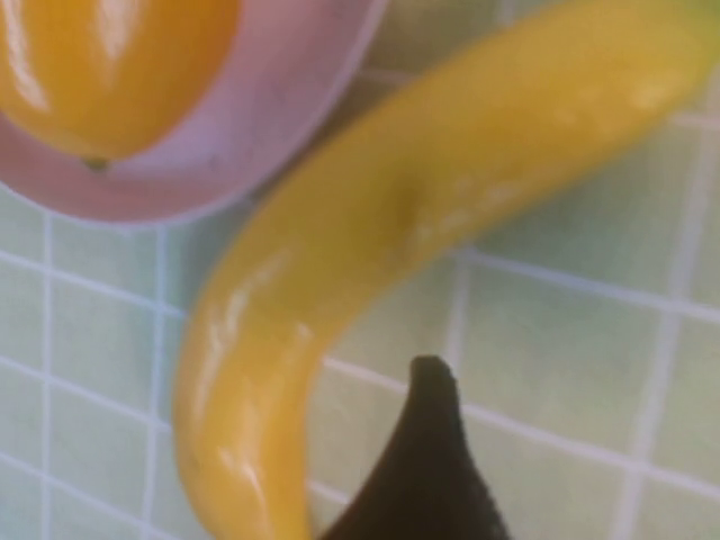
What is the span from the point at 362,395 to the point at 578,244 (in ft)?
0.25

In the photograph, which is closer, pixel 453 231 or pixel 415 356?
pixel 453 231

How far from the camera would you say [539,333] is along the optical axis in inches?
6.94

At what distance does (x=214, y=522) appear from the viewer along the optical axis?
195mm

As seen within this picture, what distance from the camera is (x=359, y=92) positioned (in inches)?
7.35

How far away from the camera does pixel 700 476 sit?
0.17 meters

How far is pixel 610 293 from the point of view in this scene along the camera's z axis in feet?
0.55

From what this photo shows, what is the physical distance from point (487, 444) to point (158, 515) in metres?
0.13

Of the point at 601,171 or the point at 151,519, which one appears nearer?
the point at 601,171

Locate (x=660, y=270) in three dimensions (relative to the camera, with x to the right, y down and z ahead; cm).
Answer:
(7.1, -0.3, 16.1)

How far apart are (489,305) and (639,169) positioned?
0.05m

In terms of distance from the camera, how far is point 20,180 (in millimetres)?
210

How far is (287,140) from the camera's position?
198mm

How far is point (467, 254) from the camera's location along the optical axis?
18.1 centimetres

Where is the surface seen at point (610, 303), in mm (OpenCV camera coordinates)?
(62, 5, 167)

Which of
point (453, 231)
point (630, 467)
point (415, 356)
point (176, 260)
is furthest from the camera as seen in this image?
point (176, 260)

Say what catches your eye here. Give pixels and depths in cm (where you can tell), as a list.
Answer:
- pink plate (280,125): 19.8 cm
- banana (371,224)
